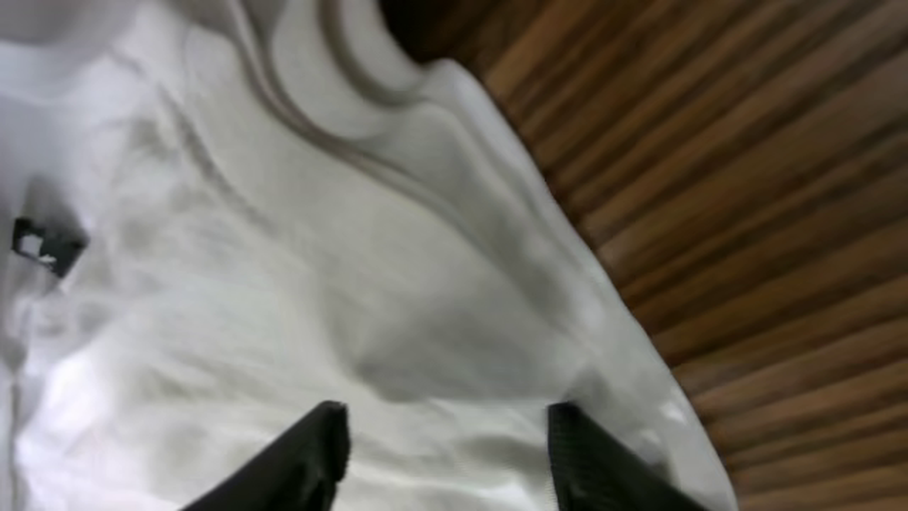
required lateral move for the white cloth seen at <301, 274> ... left
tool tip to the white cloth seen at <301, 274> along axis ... 0.8 centimetres
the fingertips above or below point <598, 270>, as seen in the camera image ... below
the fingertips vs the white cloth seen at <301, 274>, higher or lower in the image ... lower
